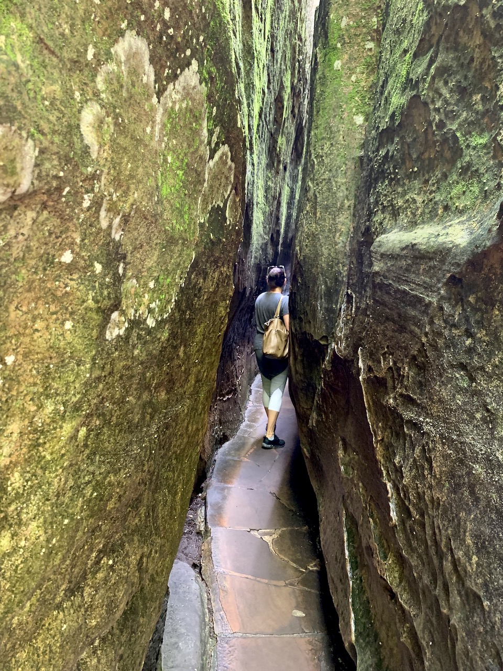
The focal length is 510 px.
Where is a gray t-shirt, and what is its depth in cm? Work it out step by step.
Pixel: (269, 309)
Edge pixels: (255, 323), (281, 294)
Span in pixels = √((281 − 255)² + (323 − 294)²) = 39 px
Real span ≈ 34.9 cm
Depth = focal length × real span / span in pixels = 510 × 34.9 / 39 = 456.4 cm
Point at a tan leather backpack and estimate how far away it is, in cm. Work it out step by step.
Pixel: (275, 336)
Edge pixels: (275, 358), (280, 296)
Span in pixels = √((280 − 275)² + (358 − 296)²) = 62 px
Real span ≈ 54.3 cm
Depth = focal length × real span / span in pixels = 510 × 54.3 / 62 = 446.7 cm
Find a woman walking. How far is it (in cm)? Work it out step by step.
Pixel: (267, 364)
Edge pixels: (271, 448), (272, 266)
Span in pixels = √((272 − 271)² + (448 − 266)²) = 182 px
Real span ≈ 166.0 cm
Depth = focal length × real span / span in pixels = 510 × 166.0 / 182 = 465.2 cm
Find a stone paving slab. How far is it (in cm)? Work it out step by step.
Pixel: (269, 606)
Edge pixels: (220, 597), (324, 618)
Span in pixels = √((324 − 220)² + (618 − 597)²) = 106 px
Real span ≈ 61.4 cm
Depth = focal length × real span / span in pixels = 510 × 61.4 / 106 = 295.4 cm
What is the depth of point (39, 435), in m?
1.579
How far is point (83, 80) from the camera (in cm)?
157.1
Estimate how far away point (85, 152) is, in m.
1.590
